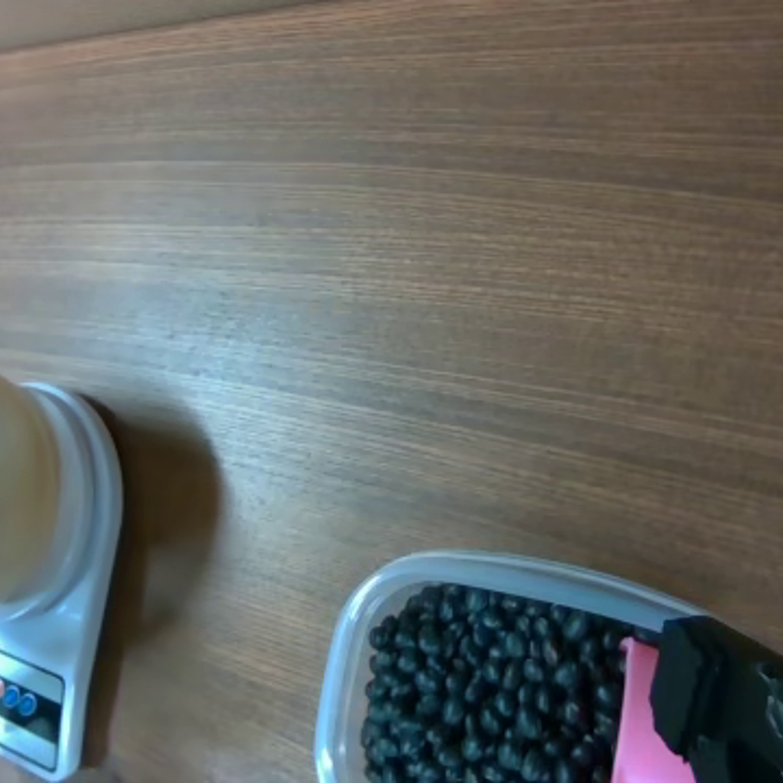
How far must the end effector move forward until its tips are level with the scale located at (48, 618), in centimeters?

approx. 23.8 cm

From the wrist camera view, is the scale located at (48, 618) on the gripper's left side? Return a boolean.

true

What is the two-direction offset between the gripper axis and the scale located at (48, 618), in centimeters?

left by 16.5 cm, down by 21.4 cm

